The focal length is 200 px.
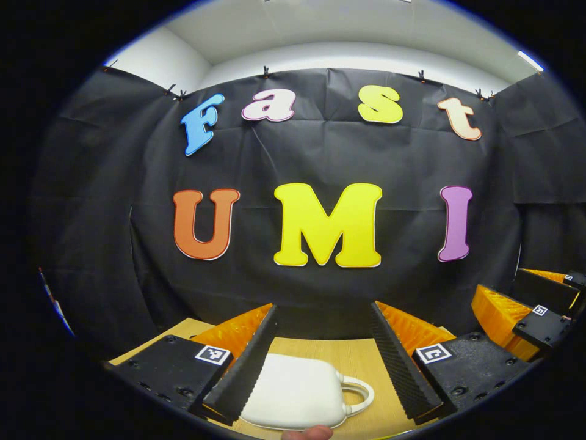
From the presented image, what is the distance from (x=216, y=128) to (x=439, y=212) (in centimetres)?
88.5

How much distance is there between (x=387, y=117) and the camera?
1.703ft

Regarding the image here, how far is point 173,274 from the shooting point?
2.145 ft

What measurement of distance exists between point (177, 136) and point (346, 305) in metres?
1.010

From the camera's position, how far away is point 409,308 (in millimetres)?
505

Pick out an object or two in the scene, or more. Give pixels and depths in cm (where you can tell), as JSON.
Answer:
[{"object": "small white suitcase", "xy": [295, 391]}, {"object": "wooden table", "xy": [359, 357], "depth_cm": 44.2}]

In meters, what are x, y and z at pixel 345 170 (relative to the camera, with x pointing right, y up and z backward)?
(0.153, 0.169, -0.550)

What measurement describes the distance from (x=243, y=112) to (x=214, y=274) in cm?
67.4

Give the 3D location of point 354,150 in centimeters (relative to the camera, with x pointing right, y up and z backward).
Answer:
(18.4, 24.7, -54.2)

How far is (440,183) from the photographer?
50.1cm

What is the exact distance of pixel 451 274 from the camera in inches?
19.00

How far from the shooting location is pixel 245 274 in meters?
0.606

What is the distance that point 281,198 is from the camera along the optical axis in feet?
1.925

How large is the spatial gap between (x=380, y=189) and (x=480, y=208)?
0.427 m

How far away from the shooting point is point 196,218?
0.638 m
